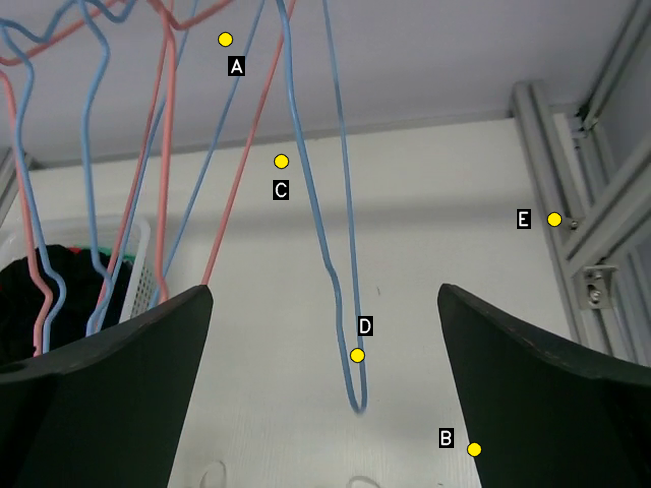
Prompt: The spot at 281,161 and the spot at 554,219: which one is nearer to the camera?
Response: spot at 554,219

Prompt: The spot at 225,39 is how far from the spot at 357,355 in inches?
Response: 19.2

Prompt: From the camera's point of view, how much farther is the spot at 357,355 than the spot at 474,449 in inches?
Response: 16.0

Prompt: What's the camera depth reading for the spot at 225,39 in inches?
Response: 22.5

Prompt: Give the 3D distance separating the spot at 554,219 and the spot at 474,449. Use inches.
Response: 18.9

